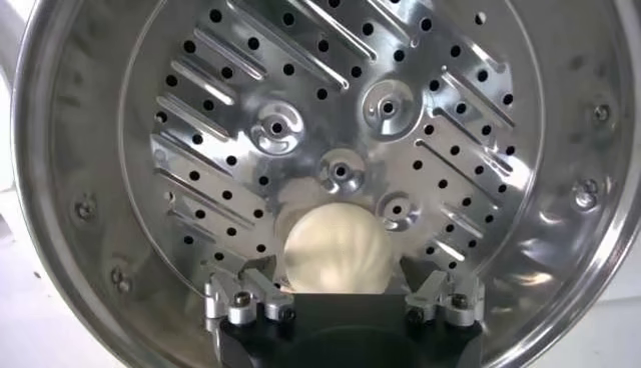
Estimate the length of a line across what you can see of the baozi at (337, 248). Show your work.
Real size ≈ 8.0 cm
Edges: (283, 248), (392, 248)
Apparent size = 392 − 283 = 109 px
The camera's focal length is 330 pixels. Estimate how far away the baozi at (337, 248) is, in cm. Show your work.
Distance from the camera = focal length × real size / apparent size = 330 × 8.0 / 109 = 24.2 cm
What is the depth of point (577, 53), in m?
0.172
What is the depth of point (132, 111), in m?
0.195
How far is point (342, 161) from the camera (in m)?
0.220
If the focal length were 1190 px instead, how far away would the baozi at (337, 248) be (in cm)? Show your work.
Distance from the camera = focal length × real size / apparent size = 1190 × 8.0 / 109 = 87.3 cm
